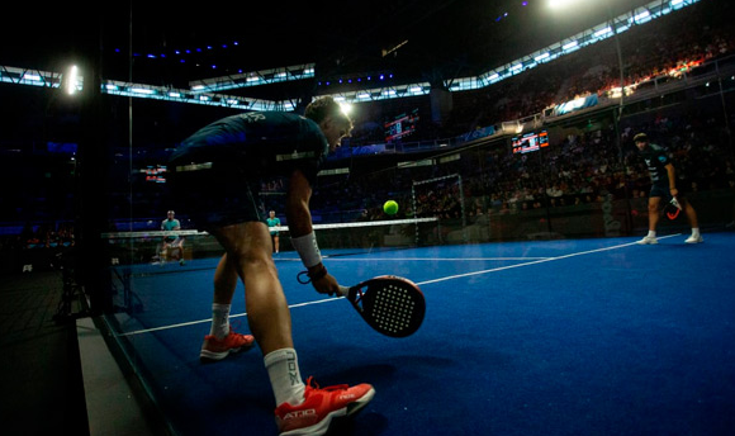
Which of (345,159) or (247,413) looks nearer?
(247,413)

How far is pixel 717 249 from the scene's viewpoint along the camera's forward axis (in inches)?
162

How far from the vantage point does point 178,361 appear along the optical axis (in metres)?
1.83

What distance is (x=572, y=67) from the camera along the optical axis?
23.4m

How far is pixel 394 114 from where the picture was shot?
95.0 ft

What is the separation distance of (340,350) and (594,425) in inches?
45.4

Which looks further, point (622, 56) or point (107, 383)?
point (622, 56)

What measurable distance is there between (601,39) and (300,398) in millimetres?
28560

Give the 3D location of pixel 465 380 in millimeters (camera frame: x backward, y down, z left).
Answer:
(-1280, 592, -358)

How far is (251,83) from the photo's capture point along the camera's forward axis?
3.21m

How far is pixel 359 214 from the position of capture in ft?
41.0

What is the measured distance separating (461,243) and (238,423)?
9944 millimetres

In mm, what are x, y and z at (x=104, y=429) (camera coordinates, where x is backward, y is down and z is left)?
(-1063, 620, 769)

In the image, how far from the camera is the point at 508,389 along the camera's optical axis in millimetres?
1159

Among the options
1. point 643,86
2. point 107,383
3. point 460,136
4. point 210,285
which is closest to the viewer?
point 107,383

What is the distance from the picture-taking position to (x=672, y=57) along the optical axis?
16041mm

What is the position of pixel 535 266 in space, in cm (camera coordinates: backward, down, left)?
(-412, 57, -196)

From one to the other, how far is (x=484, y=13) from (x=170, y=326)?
22.1 meters

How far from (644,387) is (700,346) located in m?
0.50

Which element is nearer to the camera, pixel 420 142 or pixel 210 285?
pixel 210 285

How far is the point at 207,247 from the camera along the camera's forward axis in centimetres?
893

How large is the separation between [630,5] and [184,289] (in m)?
25.7

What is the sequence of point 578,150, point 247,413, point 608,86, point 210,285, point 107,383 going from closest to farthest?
point 247,413
point 107,383
point 210,285
point 578,150
point 608,86
